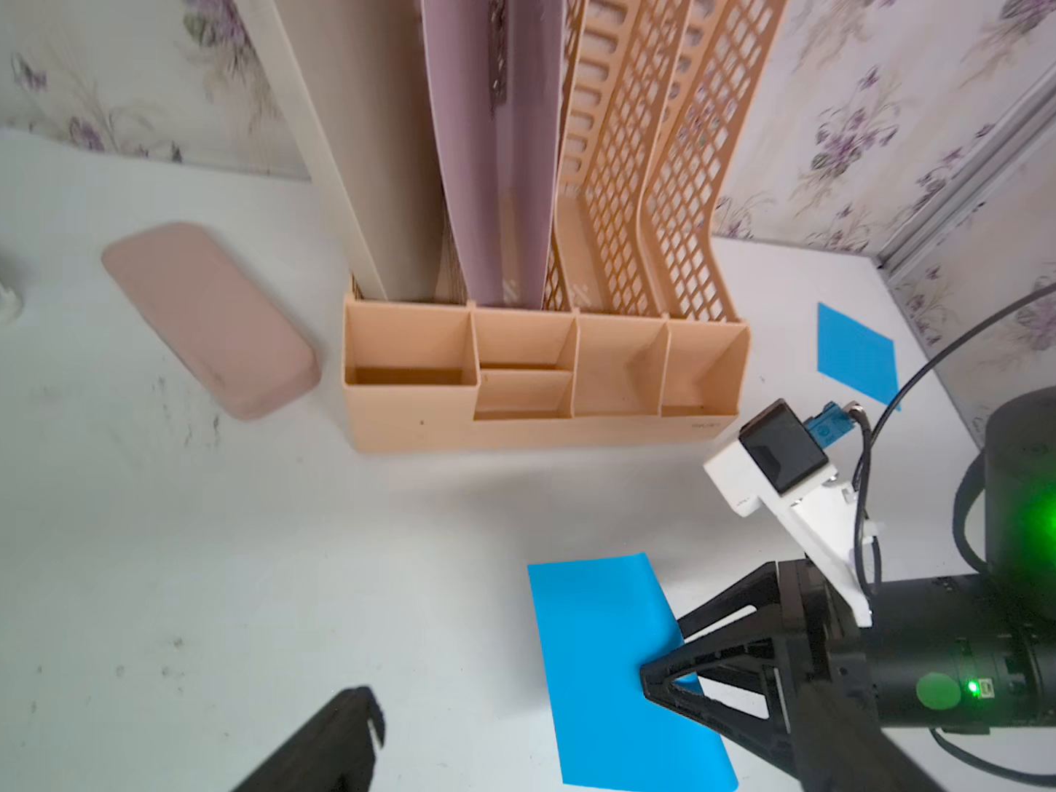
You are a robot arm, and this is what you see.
Planning a pinch grasp on the pink case at (207, 311): how wide is it? Roughly is fine. Spell it out. seven centimetres
Give an estimate of the overall length of the pink case at (207, 311). Roughly is fine. Spell it out. seventeen centimetres
